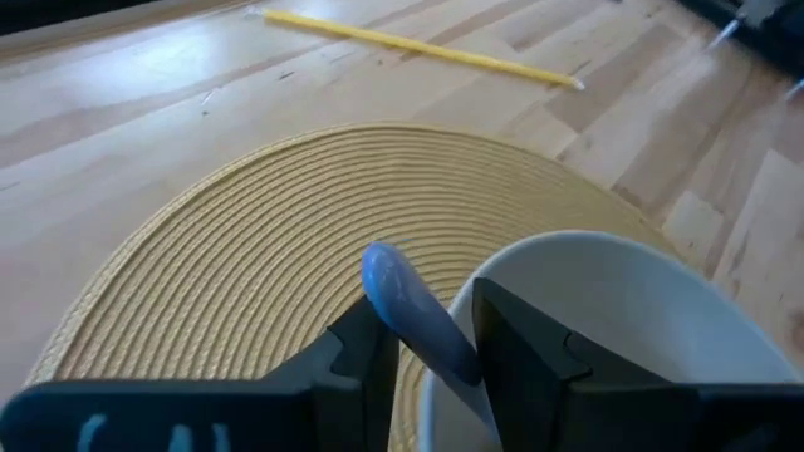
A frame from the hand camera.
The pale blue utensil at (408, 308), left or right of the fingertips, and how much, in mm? Should be 9 mm left.
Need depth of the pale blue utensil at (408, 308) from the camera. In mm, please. Estimated at 76 mm.
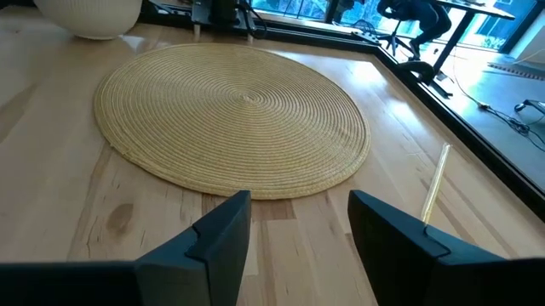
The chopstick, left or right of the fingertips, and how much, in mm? Should be 179 mm right.
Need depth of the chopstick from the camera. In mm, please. Estimated at 331 mm.
